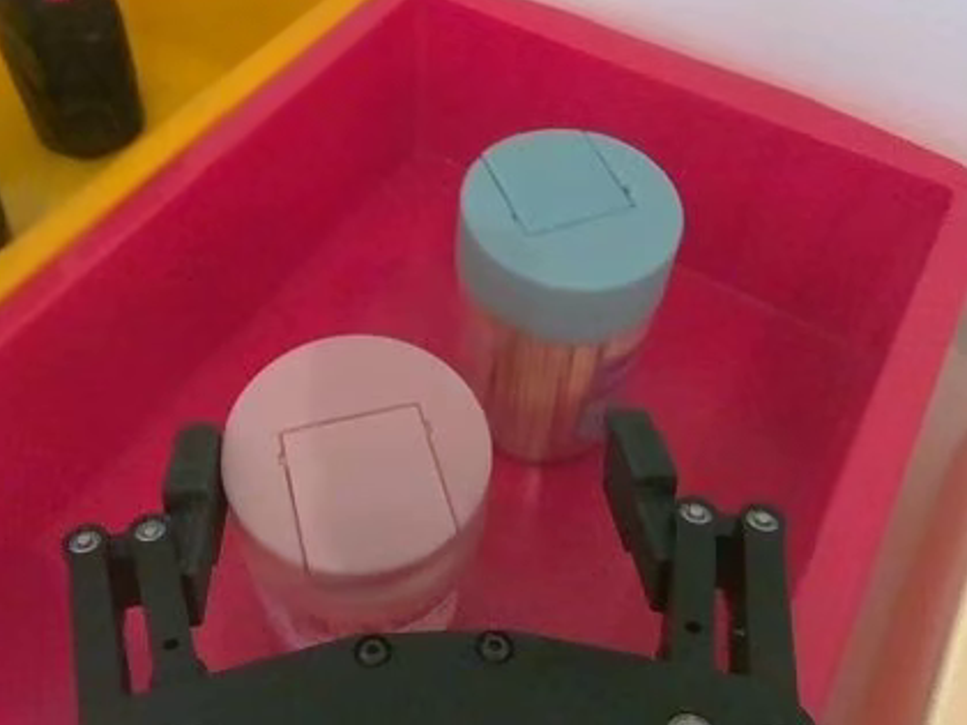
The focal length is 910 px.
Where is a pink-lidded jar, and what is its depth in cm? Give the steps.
Pixel: (353, 502)
Opposite edges: (224, 484), (489, 484)
Size in the image = 489 - 224 = 265 px
Real size ~ 4.6 cm
Depth = focal length * real size / size in the image = 910 * 4.6 / 265 = 15.8 cm
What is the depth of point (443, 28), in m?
0.282
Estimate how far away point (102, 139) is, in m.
0.326
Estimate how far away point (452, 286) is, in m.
0.285
